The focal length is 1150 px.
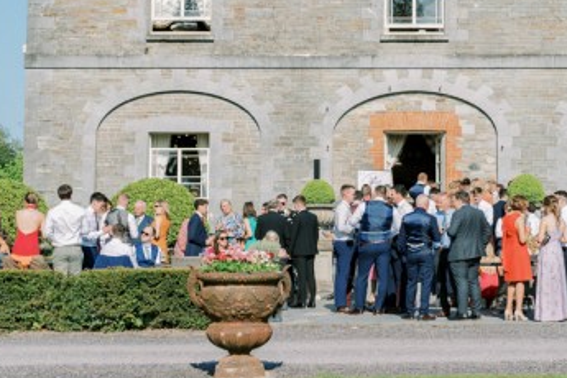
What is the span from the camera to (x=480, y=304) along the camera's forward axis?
1636cm

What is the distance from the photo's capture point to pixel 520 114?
23683 mm

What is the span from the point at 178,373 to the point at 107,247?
5.91 metres

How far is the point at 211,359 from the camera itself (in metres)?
12.2

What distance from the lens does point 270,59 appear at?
24.1 meters

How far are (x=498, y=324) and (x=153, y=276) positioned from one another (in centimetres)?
462

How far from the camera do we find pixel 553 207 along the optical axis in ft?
51.9

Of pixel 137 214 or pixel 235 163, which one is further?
pixel 235 163

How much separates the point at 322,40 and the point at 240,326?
1425 cm

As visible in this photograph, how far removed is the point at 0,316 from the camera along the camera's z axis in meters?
15.4

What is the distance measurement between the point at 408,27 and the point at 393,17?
0.38m

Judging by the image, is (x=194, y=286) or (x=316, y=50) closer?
(x=194, y=286)

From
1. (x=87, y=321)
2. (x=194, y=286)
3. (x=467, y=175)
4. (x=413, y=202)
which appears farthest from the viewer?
(x=467, y=175)

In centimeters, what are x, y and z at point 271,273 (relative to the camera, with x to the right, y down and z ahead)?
(-10, 78, 1064)

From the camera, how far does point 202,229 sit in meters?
19.6

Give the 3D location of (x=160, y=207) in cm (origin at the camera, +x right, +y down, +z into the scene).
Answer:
(-213, 32, 2009)

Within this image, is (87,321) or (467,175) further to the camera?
(467,175)

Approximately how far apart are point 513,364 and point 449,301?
6.38 meters

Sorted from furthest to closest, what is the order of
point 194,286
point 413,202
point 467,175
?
point 467,175 > point 413,202 > point 194,286

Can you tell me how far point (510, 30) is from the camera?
23.8 meters

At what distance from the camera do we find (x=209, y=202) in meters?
24.2

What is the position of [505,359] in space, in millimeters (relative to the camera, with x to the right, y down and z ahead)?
(2295, 1762, 11849)

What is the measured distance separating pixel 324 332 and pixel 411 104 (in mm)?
10130
